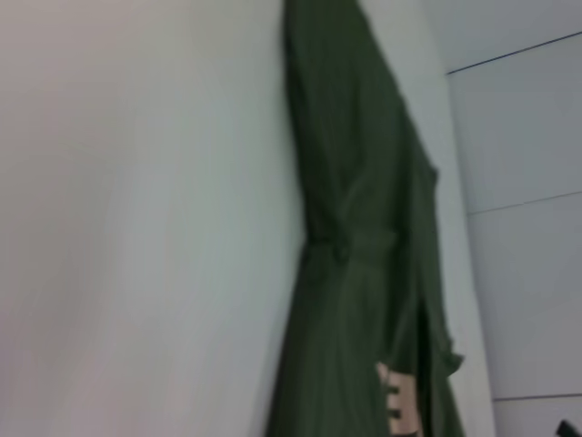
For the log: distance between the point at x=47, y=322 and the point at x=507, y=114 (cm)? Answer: about 120.9 cm
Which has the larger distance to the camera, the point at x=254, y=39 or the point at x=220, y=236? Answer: the point at x=254, y=39
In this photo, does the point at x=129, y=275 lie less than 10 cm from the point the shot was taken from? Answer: no
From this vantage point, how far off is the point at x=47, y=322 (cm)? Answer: about 18.9 cm
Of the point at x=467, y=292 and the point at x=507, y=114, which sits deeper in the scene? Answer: the point at x=507, y=114
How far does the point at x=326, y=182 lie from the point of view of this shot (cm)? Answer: about 39.9 cm
